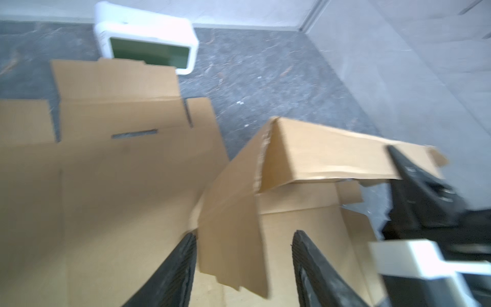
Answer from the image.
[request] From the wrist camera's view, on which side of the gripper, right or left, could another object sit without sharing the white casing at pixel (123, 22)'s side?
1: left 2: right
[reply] 2
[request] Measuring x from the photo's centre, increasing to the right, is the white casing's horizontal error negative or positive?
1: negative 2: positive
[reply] 1
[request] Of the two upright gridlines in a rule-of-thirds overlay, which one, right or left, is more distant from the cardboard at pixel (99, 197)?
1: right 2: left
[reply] 1
